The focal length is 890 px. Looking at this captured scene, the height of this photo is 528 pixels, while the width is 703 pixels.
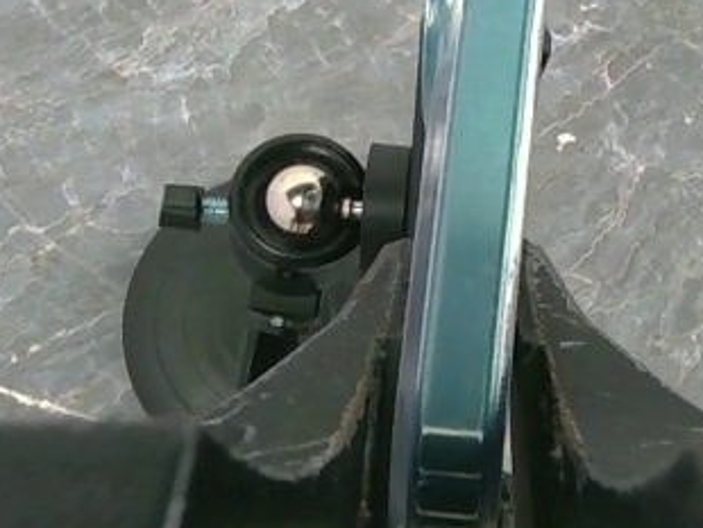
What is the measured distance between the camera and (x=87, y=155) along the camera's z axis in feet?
1.183

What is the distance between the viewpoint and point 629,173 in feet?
1.262

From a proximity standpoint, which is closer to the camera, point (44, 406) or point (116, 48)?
point (44, 406)

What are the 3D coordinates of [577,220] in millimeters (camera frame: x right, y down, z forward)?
(97, -18, 374)

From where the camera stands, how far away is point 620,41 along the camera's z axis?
408 mm

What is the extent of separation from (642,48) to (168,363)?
259 mm

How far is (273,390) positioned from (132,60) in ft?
1.023

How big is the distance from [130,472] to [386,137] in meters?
0.347

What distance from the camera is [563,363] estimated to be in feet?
0.309

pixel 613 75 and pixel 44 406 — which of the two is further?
pixel 613 75

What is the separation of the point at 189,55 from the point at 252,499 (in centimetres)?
35.6

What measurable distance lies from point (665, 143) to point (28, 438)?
393 mm

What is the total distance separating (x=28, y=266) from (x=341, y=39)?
157 mm

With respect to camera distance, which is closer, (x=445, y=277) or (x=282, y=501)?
(x=282, y=501)

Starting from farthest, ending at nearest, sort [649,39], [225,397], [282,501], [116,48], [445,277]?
[649,39] → [116,48] → [225,397] → [445,277] → [282,501]

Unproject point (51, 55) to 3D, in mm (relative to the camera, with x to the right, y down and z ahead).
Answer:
(-121, -86, 373)

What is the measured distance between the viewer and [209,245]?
0.334 metres

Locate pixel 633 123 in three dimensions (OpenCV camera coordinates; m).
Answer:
(0.130, -0.064, 0.393)

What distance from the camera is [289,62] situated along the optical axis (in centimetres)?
38.4

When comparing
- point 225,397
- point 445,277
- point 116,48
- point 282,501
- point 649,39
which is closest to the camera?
point 282,501

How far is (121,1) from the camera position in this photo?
0.385m

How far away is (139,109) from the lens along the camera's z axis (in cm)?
36.9

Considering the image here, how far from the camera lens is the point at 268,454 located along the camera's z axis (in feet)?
0.244
